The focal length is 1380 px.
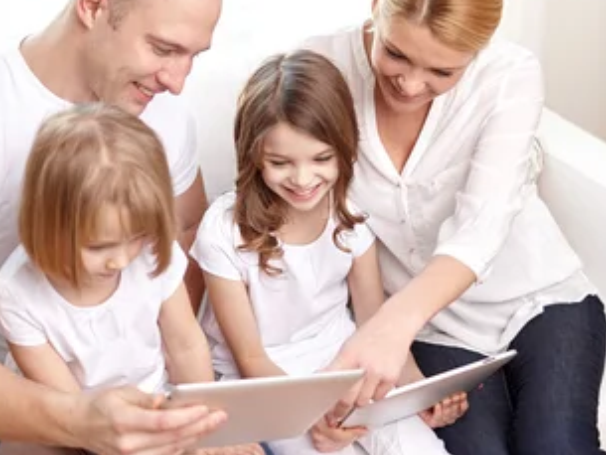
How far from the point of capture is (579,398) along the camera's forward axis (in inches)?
78.9

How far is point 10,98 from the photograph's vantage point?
5.92 ft

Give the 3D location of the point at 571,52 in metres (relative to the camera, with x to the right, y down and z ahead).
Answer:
(0.62, -0.41, 3.26)

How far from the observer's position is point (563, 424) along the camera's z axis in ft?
6.44

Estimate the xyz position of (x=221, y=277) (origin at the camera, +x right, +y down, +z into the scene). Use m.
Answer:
(-0.12, 0.07, 1.95)

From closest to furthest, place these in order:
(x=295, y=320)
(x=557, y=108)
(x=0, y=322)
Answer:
(x=0, y=322)
(x=295, y=320)
(x=557, y=108)

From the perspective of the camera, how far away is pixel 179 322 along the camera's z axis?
1.84m

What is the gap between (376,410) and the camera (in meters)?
1.85

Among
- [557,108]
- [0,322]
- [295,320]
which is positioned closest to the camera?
[0,322]

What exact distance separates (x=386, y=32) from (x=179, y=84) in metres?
0.33

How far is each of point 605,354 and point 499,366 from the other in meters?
0.24

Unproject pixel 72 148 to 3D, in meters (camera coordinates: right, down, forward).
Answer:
(-0.27, -0.09, 1.61)

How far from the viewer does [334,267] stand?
203cm

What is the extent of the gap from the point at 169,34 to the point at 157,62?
43 millimetres

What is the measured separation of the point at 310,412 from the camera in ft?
5.59

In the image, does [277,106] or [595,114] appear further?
[595,114]

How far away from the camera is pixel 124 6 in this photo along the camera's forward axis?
1730mm

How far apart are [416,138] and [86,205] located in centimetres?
68

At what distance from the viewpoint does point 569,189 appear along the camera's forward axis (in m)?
2.32

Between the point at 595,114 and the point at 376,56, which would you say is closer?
the point at 376,56

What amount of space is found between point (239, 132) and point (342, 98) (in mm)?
152

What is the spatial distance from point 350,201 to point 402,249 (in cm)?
12

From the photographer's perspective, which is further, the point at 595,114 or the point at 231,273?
the point at 595,114
